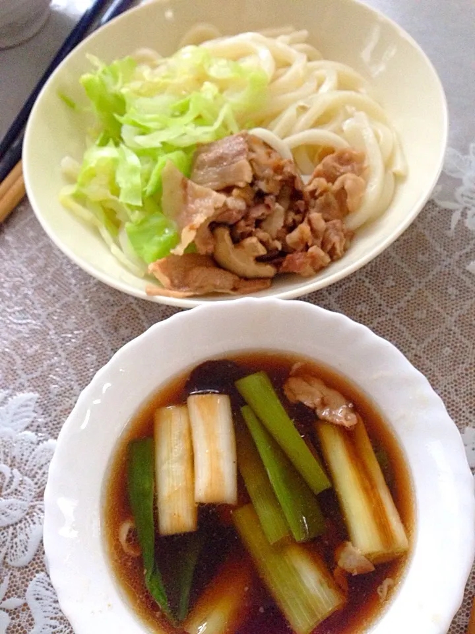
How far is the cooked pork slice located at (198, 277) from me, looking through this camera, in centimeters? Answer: 37.2
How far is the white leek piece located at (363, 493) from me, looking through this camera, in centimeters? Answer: 31.4
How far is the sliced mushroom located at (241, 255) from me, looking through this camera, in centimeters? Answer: 37.6
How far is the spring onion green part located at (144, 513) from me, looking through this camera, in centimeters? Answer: 31.5
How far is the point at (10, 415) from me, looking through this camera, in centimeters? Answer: 36.7
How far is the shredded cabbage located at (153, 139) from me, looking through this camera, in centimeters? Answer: 40.0
